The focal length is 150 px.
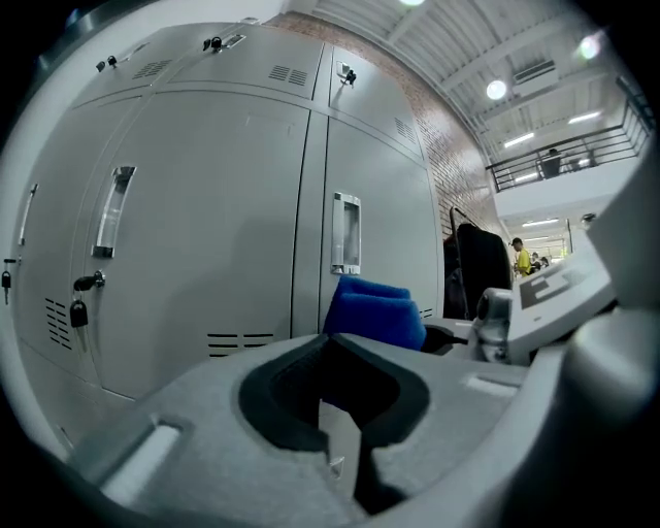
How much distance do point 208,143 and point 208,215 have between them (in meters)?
0.093

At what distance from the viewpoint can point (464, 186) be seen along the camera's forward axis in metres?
1.539

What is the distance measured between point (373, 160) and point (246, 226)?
22.6 centimetres

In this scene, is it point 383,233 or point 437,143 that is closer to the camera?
point 383,233

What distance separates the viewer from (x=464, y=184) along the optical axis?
155.9cm

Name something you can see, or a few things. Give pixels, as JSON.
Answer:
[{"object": "balcony railing", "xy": [562, 159]}]

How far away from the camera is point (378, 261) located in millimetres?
217

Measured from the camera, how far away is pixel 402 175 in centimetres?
26.2

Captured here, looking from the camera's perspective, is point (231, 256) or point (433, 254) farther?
point (433, 254)

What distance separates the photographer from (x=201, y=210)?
12.7 centimetres

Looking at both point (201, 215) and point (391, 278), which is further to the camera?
point (391, 278)

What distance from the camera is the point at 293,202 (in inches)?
6.65

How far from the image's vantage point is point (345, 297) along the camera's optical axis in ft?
0.373

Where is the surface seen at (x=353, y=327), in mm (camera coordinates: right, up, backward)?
(17, -49, -111)

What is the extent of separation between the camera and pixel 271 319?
0.151 metres

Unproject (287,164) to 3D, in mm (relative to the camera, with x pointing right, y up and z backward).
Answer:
(-52, 119, -168)

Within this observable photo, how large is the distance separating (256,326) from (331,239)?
12.8 cm

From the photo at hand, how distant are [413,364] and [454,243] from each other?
0.984 m
